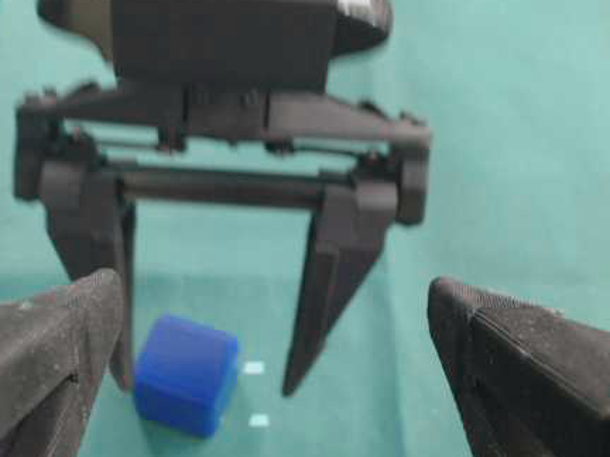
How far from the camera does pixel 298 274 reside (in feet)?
1.568

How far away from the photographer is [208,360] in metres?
0.395

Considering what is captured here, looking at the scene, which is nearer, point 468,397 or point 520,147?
point 468,397

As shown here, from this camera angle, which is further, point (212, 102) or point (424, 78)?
point (424, 78)

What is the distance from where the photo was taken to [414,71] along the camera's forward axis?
573 mm

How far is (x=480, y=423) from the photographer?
0.141m

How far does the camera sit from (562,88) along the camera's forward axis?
57.5 centimetres

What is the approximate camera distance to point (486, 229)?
50.5cm

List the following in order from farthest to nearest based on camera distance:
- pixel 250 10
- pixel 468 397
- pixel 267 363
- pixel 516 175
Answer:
pixel 516 175 > pixel 267 363 > pixel 250 10 > pixel 468 397

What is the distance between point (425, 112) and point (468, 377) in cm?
42.1

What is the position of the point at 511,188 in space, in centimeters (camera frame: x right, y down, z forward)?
(11.9, -2.3, 52.4)

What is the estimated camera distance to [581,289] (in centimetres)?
48.6

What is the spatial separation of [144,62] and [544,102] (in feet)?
1.231

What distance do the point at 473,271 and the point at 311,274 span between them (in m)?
0.209

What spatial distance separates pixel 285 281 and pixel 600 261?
17.4 centimetres

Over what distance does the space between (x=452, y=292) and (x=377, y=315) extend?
0.316m

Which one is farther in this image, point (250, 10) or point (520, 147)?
point (520, 147)

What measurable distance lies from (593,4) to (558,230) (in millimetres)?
200

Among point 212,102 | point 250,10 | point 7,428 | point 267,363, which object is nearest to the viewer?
point 7,428

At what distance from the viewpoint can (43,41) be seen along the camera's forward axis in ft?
1.846

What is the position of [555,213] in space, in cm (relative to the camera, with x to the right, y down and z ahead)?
(14.2, -0.8, 51.5)

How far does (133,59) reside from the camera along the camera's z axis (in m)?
0.245

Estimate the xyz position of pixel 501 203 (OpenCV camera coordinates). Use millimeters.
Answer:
(112, -14, 516)
